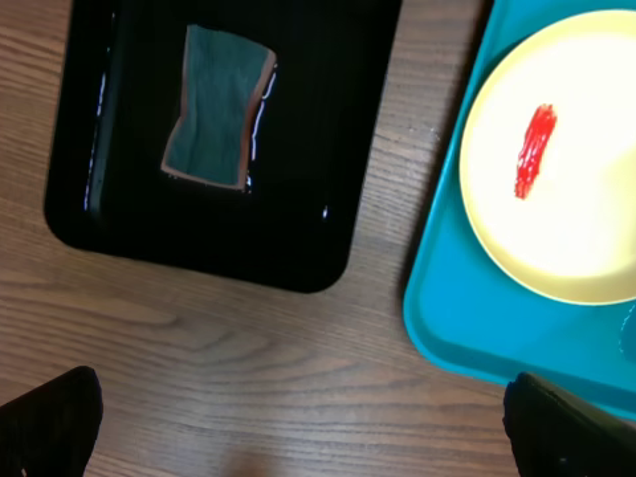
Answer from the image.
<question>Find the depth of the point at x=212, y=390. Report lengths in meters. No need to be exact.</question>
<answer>0.31 m.</answer>
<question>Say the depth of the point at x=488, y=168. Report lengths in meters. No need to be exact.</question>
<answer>0.29 m.</answer>
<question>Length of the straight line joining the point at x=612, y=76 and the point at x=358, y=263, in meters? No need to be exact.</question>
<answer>0.21 m.</answer>
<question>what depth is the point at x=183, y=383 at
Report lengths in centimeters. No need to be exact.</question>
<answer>31 cm.</answer>
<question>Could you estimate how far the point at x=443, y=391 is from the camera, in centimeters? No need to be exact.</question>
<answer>32 cm.</answer>
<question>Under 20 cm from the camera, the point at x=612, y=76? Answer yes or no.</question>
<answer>No.</answer>
